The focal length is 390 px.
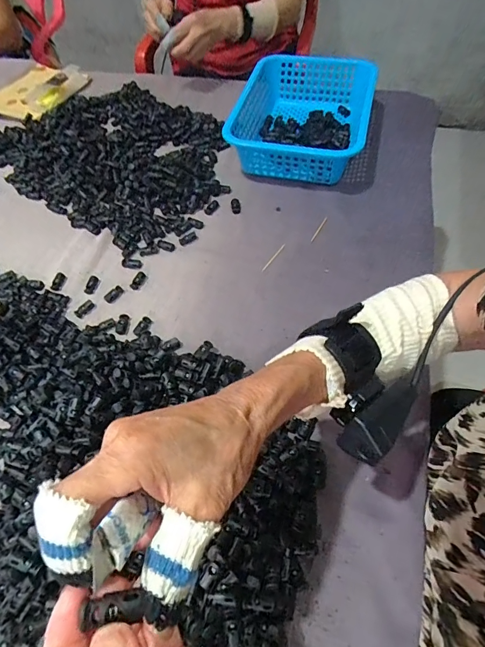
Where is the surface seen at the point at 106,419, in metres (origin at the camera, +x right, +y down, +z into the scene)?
(-0.139, 0.098, 0.395)

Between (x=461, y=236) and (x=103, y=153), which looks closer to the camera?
(x=103, y=153)

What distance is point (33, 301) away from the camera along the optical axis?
52.9 centimetres

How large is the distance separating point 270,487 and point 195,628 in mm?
123

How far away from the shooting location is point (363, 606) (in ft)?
1.103

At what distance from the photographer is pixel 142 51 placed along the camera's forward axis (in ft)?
3.368

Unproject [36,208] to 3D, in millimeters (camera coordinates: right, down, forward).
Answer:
(-350, -195, 656)

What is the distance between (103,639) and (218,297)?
1.347 feet

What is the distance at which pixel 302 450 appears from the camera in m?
0.399

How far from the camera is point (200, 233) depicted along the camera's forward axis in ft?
1.966

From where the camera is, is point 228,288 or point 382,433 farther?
point 228,288

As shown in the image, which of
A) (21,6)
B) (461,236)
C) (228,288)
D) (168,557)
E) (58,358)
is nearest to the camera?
(168,557)

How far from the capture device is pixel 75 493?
16.5 centimetres

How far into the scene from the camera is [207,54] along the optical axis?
93.5 centimetres

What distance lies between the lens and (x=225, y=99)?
0.866m

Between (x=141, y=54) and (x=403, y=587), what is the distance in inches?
49.10

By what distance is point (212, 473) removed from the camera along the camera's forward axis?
0.186m

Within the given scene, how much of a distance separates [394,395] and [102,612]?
8.66 inches

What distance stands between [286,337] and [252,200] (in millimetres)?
266

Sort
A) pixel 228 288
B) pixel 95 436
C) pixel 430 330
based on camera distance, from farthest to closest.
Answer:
pixel 228 288 → pixel 95 436 → pixel 430 330

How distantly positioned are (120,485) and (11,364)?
1.228 ft

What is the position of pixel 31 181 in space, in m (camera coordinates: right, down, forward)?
(-0.375, -0.252, 0.685)

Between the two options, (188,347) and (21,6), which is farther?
(21,6)
